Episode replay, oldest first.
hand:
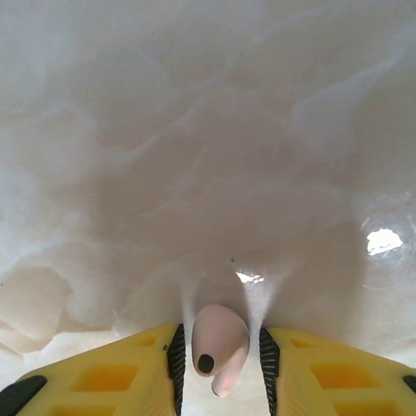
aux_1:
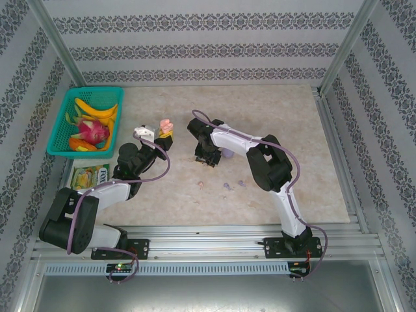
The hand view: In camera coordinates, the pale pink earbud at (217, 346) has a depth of 8 cm.
